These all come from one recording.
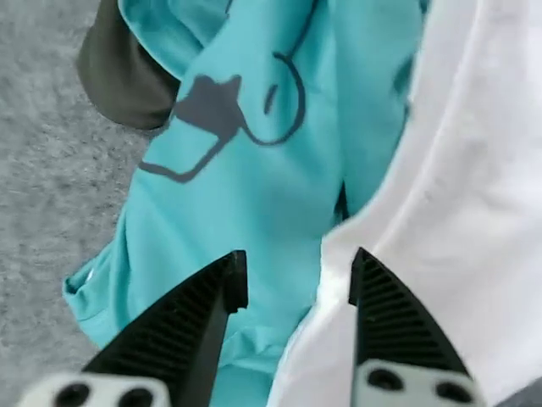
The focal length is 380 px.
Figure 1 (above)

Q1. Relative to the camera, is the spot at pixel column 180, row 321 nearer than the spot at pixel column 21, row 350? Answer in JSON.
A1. {"answer": true}

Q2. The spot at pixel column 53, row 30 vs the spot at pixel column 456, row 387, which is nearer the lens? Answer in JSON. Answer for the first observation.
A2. {"answer": "spot at pixel column 456, row 387"}

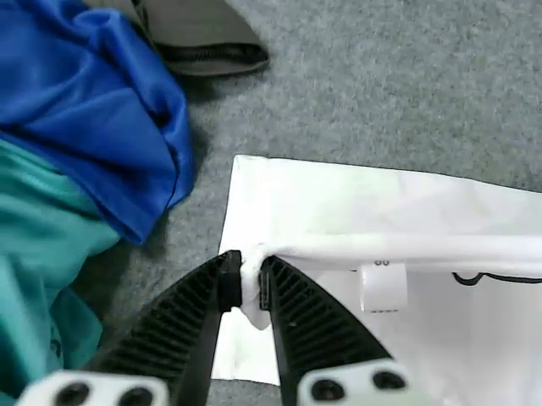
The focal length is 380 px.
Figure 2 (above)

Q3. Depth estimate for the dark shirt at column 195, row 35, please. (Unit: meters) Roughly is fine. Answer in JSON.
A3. {"answer_m": 0.23}

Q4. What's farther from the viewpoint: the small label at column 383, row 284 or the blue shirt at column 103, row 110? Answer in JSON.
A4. {"answer": "blue shirt"}

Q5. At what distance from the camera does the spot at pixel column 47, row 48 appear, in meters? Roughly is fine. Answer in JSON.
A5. {"answer_m": 0.19}

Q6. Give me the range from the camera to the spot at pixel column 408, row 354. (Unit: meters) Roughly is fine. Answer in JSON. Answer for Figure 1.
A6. {"answer_m": 0.08}

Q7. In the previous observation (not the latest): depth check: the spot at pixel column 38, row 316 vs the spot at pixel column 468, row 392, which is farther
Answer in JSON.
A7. {"answer": "spot at pixel column 38, row 316"}

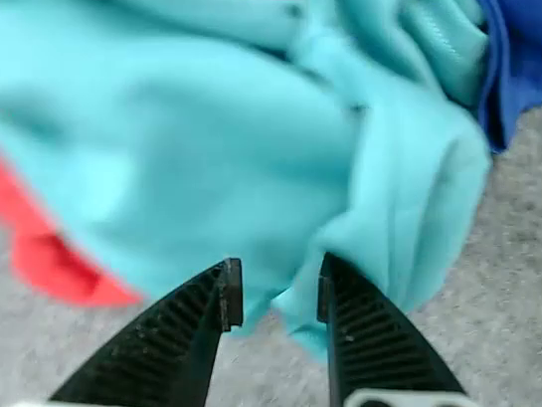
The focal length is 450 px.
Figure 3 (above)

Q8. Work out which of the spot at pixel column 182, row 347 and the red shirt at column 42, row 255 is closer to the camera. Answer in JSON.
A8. {"answer": "spot at pixel column 182, row 347"}

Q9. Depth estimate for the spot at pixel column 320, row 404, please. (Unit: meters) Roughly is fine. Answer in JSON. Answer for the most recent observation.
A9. {"answer_m": 0.21}

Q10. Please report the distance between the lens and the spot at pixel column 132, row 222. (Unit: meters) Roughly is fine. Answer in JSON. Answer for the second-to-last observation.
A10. {"answer_m": 0.21}

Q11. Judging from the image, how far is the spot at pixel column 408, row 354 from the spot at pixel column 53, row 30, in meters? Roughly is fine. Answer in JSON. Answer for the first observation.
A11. {"answer_m": 0.21}

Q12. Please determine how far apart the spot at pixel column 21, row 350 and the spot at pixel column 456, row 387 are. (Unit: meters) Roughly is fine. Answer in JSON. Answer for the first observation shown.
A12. {"answer_m": 0.24}

